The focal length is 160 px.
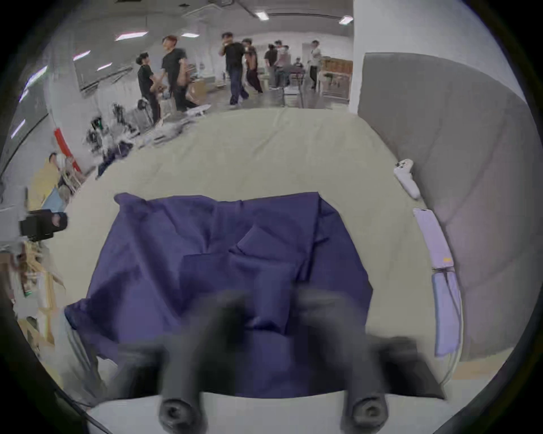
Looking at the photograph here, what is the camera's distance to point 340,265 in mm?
215

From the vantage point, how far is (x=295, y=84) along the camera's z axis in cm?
212.7

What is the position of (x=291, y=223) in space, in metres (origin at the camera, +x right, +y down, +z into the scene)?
(0.031, 0.009, 0.254)

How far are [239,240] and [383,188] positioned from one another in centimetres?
34.2

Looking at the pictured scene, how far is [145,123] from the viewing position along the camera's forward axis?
3188 mm

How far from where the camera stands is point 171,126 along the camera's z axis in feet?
1.955

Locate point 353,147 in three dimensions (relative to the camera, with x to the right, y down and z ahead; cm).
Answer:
(26.3, -22.2, 44.0)

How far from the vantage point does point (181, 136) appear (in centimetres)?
62.3

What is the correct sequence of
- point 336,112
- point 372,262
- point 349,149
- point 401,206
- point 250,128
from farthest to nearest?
point 336,112
point 250,128
point 349,149
point 401,206
point 372,262

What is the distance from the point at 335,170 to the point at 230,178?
259 mm

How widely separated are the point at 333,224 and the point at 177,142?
69.8 centimetres

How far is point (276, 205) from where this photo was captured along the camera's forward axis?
275 millimetres

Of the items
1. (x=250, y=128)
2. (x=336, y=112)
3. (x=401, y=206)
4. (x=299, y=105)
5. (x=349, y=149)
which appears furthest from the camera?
(x=299, y=105)

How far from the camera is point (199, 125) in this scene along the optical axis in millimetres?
697

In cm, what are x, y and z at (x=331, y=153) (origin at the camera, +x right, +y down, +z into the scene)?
(17.4, -18.7, 42.1)

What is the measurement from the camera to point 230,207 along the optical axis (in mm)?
278

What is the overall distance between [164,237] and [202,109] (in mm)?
1343

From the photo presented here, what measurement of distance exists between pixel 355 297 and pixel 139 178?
2.253 feet

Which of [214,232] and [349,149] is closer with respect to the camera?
[214,232]

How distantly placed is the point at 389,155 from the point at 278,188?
0.416 meters

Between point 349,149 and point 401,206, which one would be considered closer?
point 401,206

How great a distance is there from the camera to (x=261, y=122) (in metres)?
0.610
